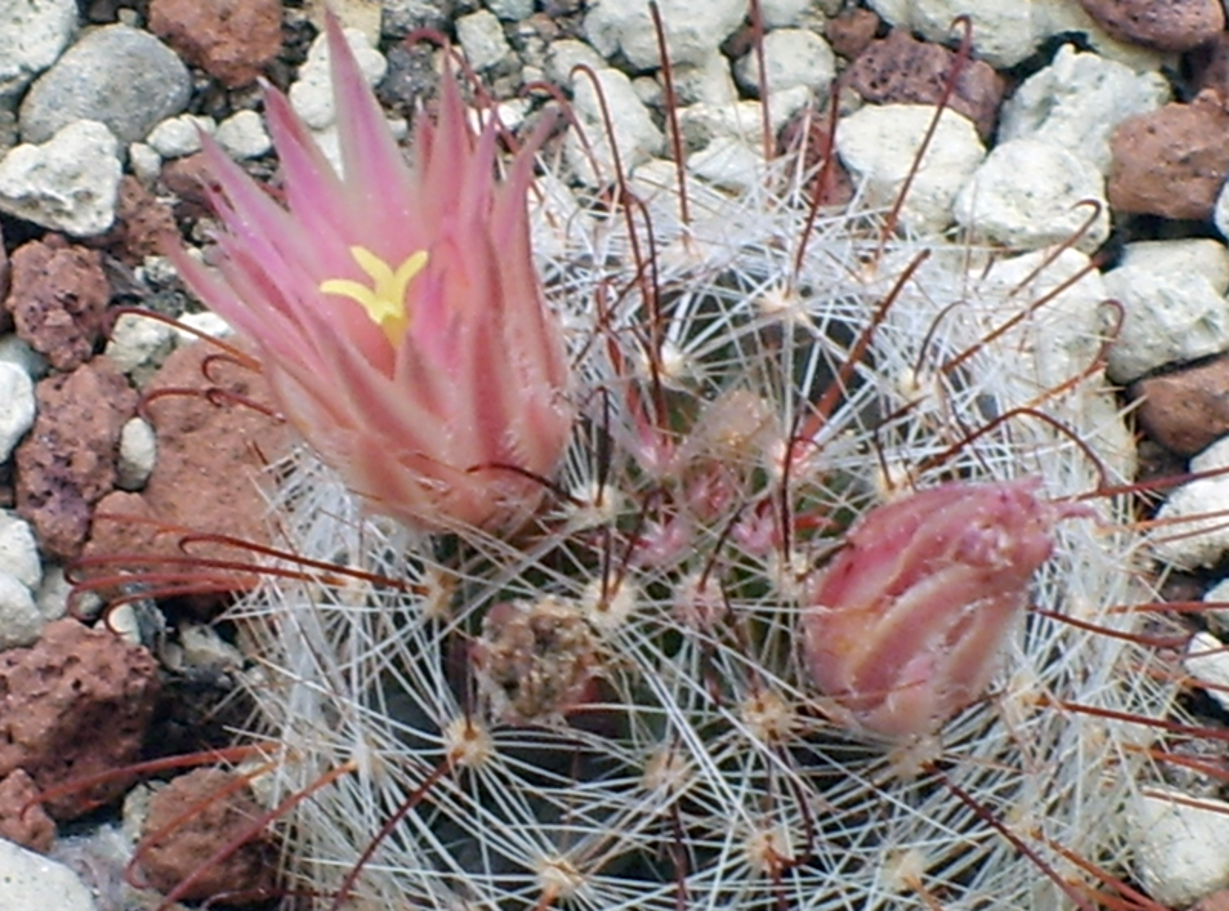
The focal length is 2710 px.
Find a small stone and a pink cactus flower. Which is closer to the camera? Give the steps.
Small stone: at (71, 453), depth ≈ 13.4 cm
Pink cactus flower: at (397, 308), depth ≈ 10.2 cm
Compare the depths: 10.2 < 13.4
Closer to the camera: pink cactus flower
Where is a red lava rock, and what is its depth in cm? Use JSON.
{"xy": [197, 466], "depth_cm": 13.6}
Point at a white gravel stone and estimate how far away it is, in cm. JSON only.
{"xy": [1080, 103], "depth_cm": 15.0}
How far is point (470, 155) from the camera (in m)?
0.102
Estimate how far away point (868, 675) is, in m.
0.104
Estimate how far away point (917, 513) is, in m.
0.103
